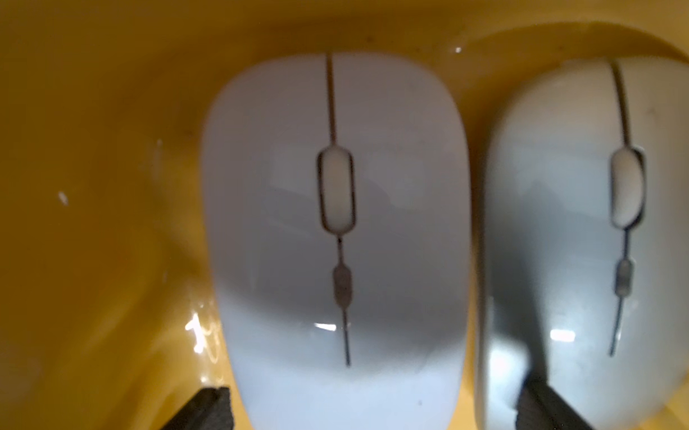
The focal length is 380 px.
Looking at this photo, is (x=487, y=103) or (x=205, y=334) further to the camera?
(x=205, y=334)

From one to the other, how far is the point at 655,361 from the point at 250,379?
0.330 feet

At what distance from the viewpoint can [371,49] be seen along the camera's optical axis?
0.085 meters

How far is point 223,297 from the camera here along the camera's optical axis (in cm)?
8.1

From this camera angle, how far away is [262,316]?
8.1 cm

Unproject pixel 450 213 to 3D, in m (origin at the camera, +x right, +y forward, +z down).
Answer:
(0.022, 0.077, 0.000)

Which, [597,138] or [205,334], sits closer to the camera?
[597,138]

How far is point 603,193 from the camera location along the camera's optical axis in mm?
80

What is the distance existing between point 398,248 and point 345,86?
3.2 cm

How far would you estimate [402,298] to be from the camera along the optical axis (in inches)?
3.15

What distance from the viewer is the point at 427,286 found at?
79mm

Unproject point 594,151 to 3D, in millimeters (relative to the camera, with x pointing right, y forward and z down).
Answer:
(54, 78, -13)

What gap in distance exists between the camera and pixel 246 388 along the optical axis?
3.43 inches

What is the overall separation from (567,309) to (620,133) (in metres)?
0.039

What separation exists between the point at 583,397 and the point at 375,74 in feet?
0.303

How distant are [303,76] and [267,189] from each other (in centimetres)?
2.2

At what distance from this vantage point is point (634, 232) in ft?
0.268

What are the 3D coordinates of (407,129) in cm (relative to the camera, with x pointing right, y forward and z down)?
(1.3, 7.5, -1.6)

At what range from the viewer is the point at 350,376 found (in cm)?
8.5

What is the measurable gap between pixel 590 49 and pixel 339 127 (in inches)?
2.42
